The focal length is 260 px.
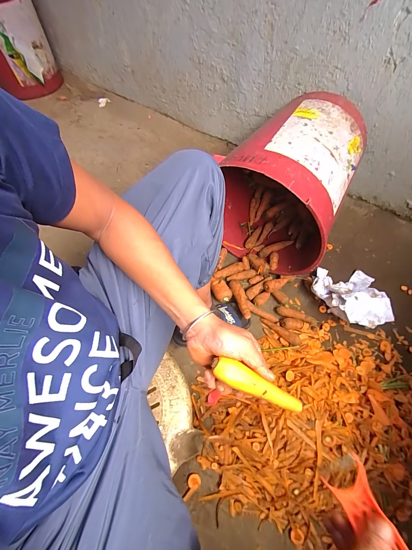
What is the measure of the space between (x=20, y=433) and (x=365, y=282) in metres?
1.062

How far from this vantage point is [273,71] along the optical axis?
102.7 cm

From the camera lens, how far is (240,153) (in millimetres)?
749

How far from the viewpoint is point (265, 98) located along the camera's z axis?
1.122 m

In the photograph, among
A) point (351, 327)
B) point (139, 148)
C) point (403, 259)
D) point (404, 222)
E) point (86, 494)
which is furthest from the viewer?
point (139, 148)

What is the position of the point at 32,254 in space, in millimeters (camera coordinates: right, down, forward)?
(-158, -19, 234)

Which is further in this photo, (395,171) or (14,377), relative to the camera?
(395,171)

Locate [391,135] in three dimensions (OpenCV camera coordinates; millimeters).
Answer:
(673, -508, 933)

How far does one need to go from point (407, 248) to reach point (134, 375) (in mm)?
1141

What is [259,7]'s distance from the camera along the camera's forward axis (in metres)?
0.931

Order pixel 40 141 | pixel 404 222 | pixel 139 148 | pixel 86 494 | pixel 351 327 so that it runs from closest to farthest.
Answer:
pixel 40 141, pixel 86 494, pixel 351 327, pixel 404 222, pixel 139 148

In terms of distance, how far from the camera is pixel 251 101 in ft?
3.836

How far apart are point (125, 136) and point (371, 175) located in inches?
51.61

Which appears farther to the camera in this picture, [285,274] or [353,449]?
[285,274]

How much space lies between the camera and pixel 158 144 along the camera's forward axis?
1450 mm

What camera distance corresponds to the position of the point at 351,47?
849 millimetres

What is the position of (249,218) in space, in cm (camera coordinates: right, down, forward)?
(18.1, -23.7, 107.6)

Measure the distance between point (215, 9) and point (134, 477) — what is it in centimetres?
151.1

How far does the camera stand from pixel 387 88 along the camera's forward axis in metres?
0.846

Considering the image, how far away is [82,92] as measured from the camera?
1.838 meters

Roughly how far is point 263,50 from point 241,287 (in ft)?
3.048

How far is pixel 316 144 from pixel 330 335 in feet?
1.985

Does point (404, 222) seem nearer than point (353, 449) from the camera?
No
